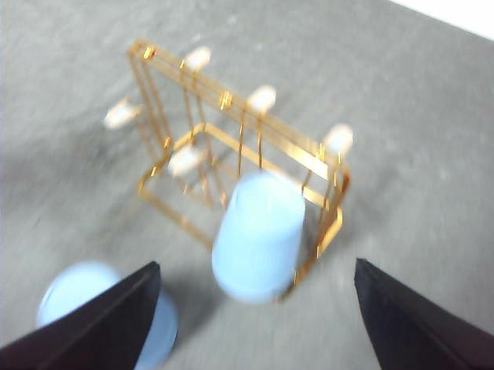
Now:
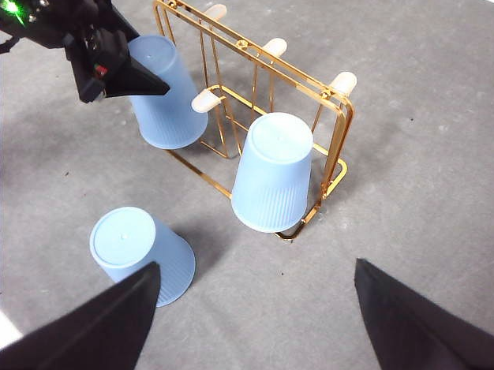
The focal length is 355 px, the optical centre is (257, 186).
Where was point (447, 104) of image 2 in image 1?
[448, 148]
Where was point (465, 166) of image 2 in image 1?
[469, 216]
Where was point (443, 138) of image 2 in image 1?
[445, 185]
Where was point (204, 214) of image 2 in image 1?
[186, 271]
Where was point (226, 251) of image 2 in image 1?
[210, 314]
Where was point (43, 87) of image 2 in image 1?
[18, 126]
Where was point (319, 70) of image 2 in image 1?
[312, 110]
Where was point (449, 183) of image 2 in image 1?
[453, 236]
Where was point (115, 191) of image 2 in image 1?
[89, 243]
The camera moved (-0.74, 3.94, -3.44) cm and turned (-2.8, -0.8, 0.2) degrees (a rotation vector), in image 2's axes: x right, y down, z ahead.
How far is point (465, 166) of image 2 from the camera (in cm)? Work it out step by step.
Same point in image 1: (469, 216)
Lens distortion: small
With the camera's turn undone = (469, 216) rotated by (2.8, 0.8, -0.2) degrees = (475, 198)
Disparity in y = 198 - 166 = 32 px
Pixels from centre = 198 - 186 = 12 px
Depth = (focal length * move down - pixels from centre * move ahead) / disparity = (355 * 3.94 - 12 * (-3.44)) / 32 = (1398.7 - (-41.28)) / 32 = 1439.98 / 32 = 45.0 cm
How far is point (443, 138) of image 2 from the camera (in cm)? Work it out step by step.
Same point in image 1: (445, 185)
Lens distortion: small
With the camera's turn undone = (445, 185) rotated by (2.8, 0.8, -0.2) degrees = (452, 167)
Disparity in y = 167 - 138 = 29 px
Pixels from centre = 167 - 186 = -19 px
Depth = (focal length * move down - pixels from centre * move ahead) / disparity = (355 * 3.94 - (-19) * (-3.44)) / 29 = (1398.7 - 65.36) / 29 = 1333.34 / 29 = 46.0 cm
